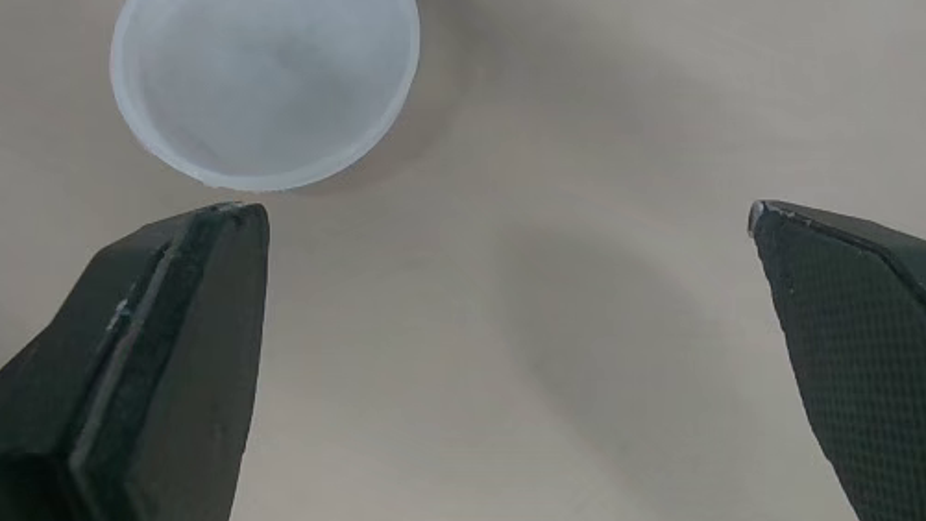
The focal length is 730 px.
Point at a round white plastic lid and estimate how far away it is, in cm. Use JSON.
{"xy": [265, 47], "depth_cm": 15.2}
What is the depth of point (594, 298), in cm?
13.1
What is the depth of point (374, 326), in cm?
12.9
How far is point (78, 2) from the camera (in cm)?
16.5
